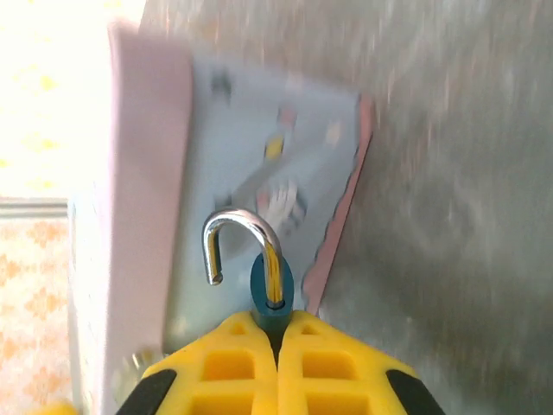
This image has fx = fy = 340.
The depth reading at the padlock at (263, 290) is 8.5 cm.
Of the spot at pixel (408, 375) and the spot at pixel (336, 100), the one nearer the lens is the spot at pixel (408, 375).
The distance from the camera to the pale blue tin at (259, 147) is 8.7 cm.
